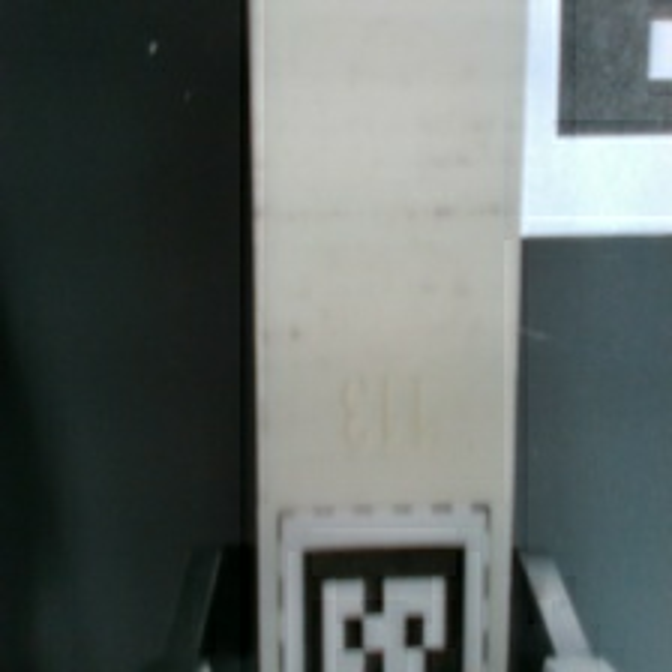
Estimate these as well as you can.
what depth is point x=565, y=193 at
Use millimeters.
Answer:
~96 mm
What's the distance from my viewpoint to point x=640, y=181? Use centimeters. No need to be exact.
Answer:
~10 cm
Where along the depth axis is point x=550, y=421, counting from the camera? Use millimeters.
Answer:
~101 mm
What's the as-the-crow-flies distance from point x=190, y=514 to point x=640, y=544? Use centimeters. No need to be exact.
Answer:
~10 cm
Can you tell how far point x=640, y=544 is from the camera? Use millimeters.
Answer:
~104 mm
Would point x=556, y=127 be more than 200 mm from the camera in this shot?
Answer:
No
